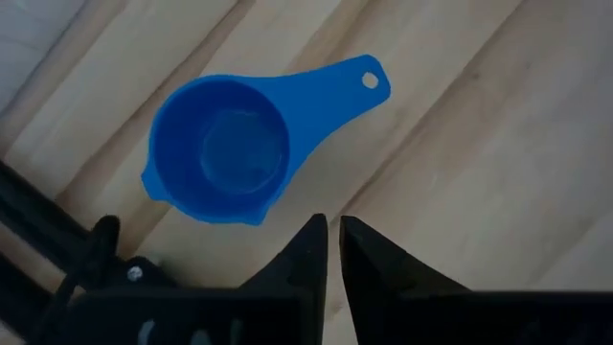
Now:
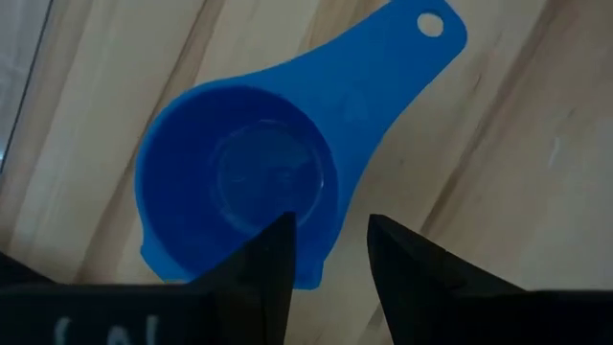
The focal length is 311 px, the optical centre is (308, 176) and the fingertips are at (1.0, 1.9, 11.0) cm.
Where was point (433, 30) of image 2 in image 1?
[370, 84]
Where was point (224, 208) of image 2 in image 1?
[204, 164]
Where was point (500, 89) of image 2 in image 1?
[410, 133]
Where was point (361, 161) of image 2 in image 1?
[305, 153]
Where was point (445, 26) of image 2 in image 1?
[379, 83]
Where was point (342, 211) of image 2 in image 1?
[287, 180]
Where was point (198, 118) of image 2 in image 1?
[205, 96]
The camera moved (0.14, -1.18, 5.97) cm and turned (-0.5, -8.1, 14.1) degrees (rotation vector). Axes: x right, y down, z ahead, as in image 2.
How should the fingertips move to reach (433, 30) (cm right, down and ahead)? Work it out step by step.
Same point in image 1: (370, 84)
Lens distortion: small
With the camera's turn undone = (370, 84) rotated by (0.5, 8.1, -14.1) degrees = (391, 60)
Disparity in x = 391 - 433 = -42 px
Pixels from centre = 391 - 308 = 83 px
Depth = (focal length * move right - pixels from centre * move ahead) / disparity = (311 * 0.14 - 83 * 5.97) / (-42) = (43.54 - 495.51) / (-42) = -451.97 / (-42) = 10.8 cm
Right of the camera = (x - centre x) * depth / focal length = (433 - 308) * 10.8 / 311 = 4.3 cm
Down from the camera = (y - centre y) * depth / focal length = (30 - 176) * 10.8 / 311 = -5.1 cm
Offset = (right, down, depth) - fingertips = (4.3, -5.1, 10.8) - (1.0, 1.9, 11.0) = (3.3, -7.0, -0.2) cm
Is that point where the fingertips would close? no
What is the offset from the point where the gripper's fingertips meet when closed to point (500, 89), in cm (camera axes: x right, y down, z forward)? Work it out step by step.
Same point in image 1: (410, 133)
Lens distortion: small
With the camera's turn undone = (410, 133) rotated by (0.5, 8.1, -14.1) degrees = (446, 97)
Disparity in x = 446 - 500 = -54 px
Pixels from centre = 446 - 308 = 138 px
Depth = (focal length * move right - pixels from centre * move ahead) / disparity = (311 * 0.14 - 138 * 5.97) / (-54) = (43.54 - 823.86) / (-54) = -780.32 / (-54) = 14.5 cm
Right of the camera = (x - centre x) * depth / focal length = (500 - 308) * 14.5 / 311 = 9.0 cm
Down from the camera = (y - centre y) * depth / focal length = (89 - 176) * 14.5 / 311 = -4.1 cm
Offset = (right, down, depth) - fingertips = (9.0, -4.1, 14.5) - (1.0, 1.9, 11.0) = (8.0, -6.0, 3.5) cm
Is that point where the fingertips would close? no
